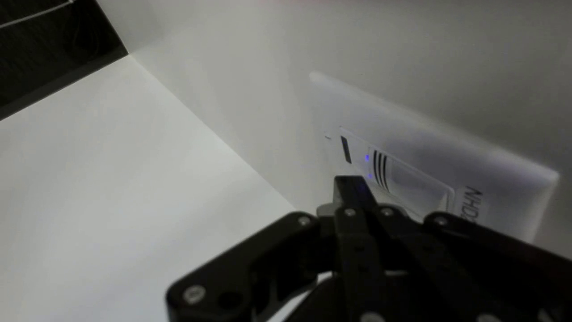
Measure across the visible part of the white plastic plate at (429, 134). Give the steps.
Physical size ≈ 12.3 cm
Edge pixels: (314, 125), (542, 217)
Apparent size = √((542 - 314)² + (217 - 125)²) = 246 px
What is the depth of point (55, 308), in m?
0.35
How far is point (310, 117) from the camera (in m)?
0.20
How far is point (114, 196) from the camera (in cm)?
44.6
